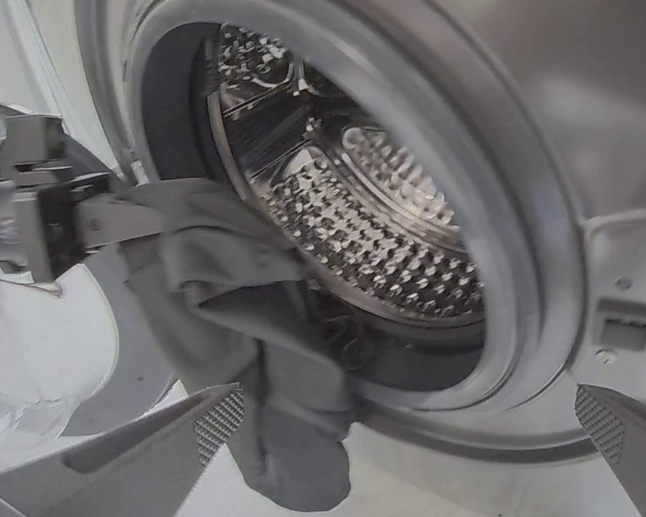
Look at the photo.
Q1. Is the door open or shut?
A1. Open

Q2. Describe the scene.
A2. A robot gripper on the left holds a dark grey piece of fabric at the opening of a front-loading washing machine. The machine's round door is open, showing a shiny metal drum with a bumpy, perforated surface. The tips of another gripper's jaws are visible at the bottom left and bottom right of the view.

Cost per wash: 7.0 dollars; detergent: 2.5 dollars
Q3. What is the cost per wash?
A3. The cost per wash is 7.0 dollars.

Q4. What's the as-the-crow-flies distance from the point at (x=566, y=490) to the point at (x=396, y=417) in centimeters? Tell me briefly.
A4. Somewhere around 15.9 centimeters.

Q5. The point at (x=396, y=417) vs the point at (x=448, y=345): how much deeper into the scene is the first in centimeters? Tell me briefly.
A5. by 4.9 centimeters

Q6. Looking at this photo, what's the depth of the garment near (x=247, y=328) in centimeters? Answer in a sentence.
A6. It's about 21.6 centimeters away.

Q7. What's the distance from my viewpoint to the point at (x=622, y=431) in centimeters? Tell me briefly.
A7. Roughly 6.4 centimeters from the viewpoint.

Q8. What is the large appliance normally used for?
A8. Washing clothes

